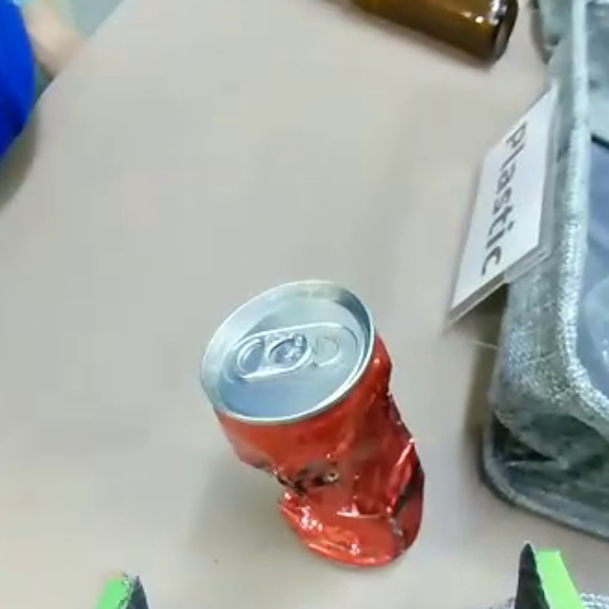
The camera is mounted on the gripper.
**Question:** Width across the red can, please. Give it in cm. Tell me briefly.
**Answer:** The true width of the red can is 4.6 cm.

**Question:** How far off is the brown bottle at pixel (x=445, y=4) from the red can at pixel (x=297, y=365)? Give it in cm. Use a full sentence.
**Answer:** Measured point to point, the red can at pixel (x=297, y=365) and the brown bottle at pixel (x=445, y=4) are 35.1 cm apart.

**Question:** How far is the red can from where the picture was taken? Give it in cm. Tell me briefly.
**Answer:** The red can is at a depth of 17.7 cm.

